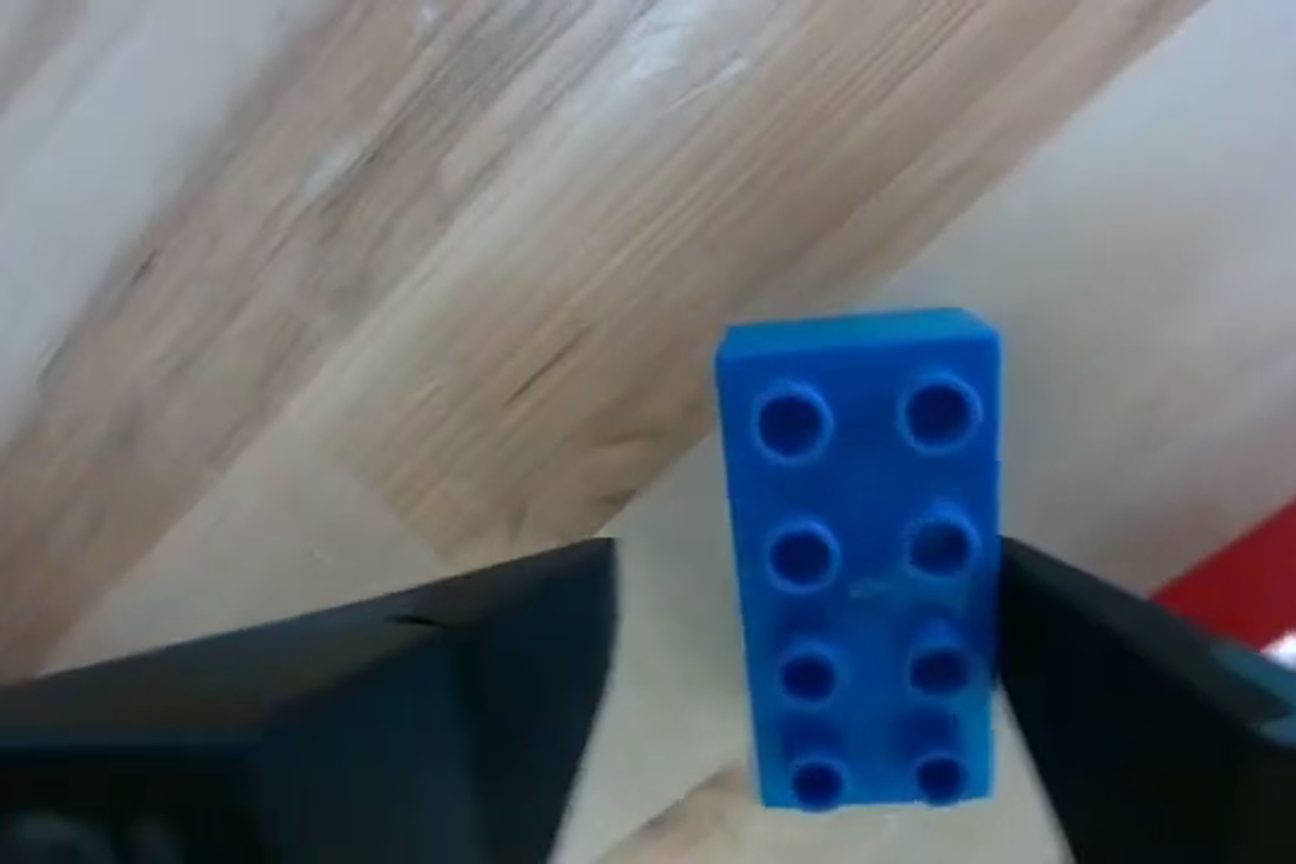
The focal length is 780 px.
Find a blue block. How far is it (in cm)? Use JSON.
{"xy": [858, 397], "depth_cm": 8.0}
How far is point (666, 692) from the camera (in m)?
0.115
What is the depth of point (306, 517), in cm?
10.8
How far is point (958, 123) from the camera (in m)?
0.090
